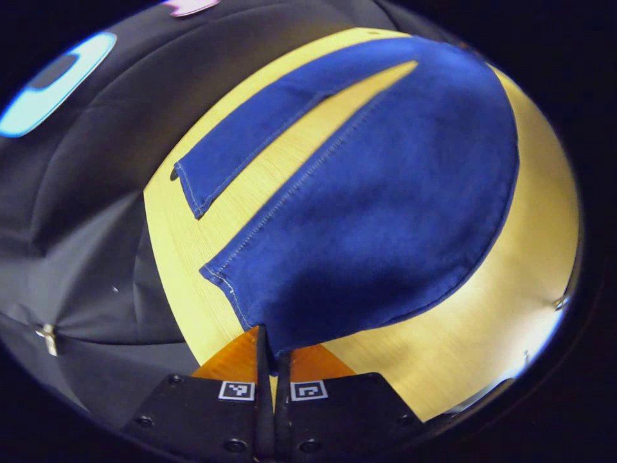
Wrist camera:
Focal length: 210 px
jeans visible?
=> Yes.
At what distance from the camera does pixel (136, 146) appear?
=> About 10.2 inches.
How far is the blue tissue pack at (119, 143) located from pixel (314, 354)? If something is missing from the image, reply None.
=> None
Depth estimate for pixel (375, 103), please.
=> Its depth is about 6.6 inches.
